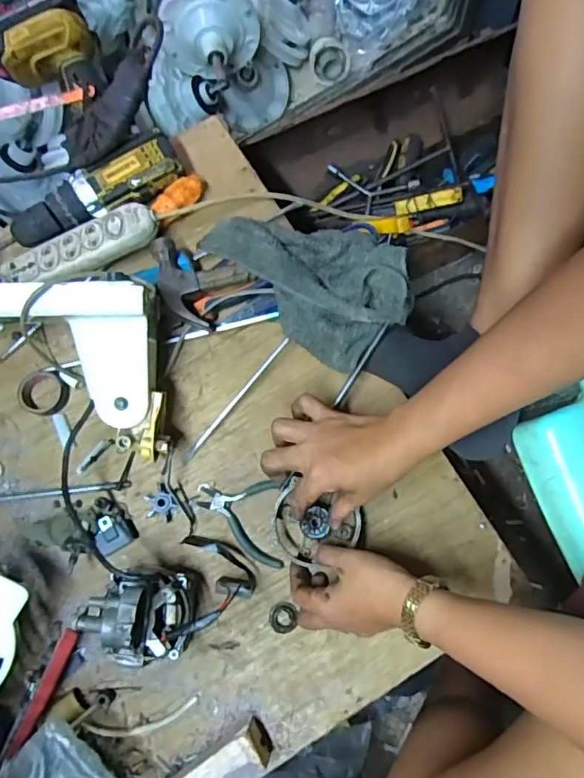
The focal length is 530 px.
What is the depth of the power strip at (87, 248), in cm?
57.0
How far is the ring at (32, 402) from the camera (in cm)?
56.6
